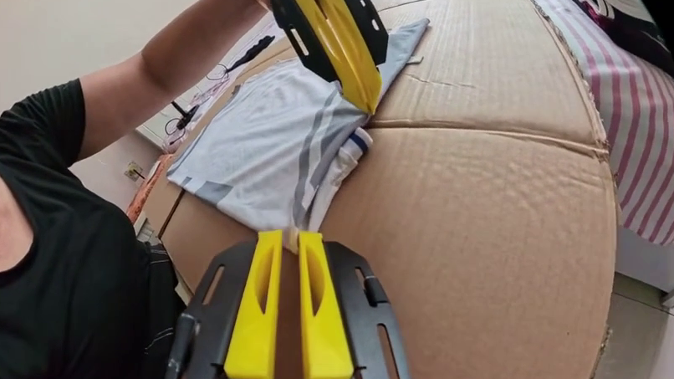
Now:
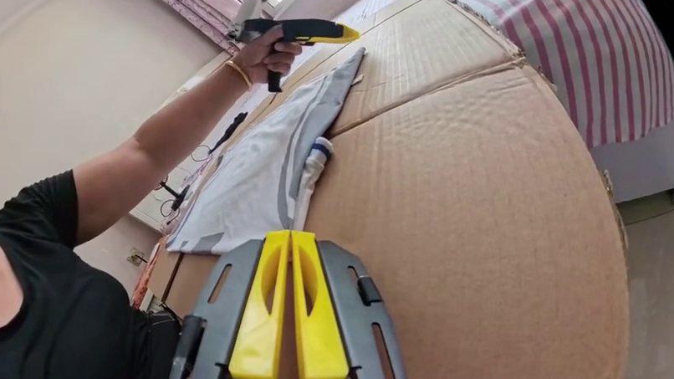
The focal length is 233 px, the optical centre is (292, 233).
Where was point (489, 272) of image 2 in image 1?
[473, 367]
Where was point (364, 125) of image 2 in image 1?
[413, 133]
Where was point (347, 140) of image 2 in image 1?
[390, 143]
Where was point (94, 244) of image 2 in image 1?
[94, 159]
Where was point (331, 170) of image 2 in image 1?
[365, 171]
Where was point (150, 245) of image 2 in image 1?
[149, 161]
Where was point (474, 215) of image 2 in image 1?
[487, 310]
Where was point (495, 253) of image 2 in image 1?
[486, 354]
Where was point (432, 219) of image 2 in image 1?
[450, 293]
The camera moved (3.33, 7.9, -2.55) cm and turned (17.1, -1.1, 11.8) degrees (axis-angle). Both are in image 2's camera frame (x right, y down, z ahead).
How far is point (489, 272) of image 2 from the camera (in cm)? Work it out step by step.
In image 1: (473, 367)
Lens distortion: too large to triangulate
Depth by eye ~ 11.9 cm
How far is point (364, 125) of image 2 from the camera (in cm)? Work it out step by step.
In image 1: (413, 133)
Lens distortion: too large to triangulate
Depth by eye ~ 30.5 cm
